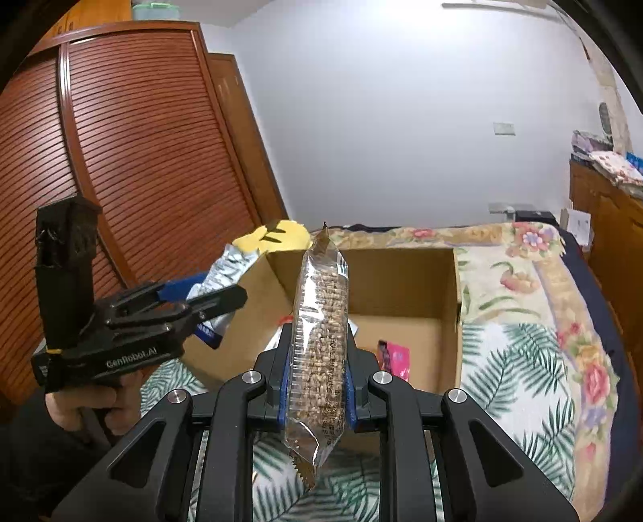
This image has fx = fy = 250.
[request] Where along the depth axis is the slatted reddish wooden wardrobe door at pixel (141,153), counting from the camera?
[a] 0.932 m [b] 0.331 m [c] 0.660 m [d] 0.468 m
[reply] c
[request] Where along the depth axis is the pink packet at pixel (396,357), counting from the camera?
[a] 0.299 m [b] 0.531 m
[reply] a
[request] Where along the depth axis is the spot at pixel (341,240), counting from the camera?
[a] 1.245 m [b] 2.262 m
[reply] a
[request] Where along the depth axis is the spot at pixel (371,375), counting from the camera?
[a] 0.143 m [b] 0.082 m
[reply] b
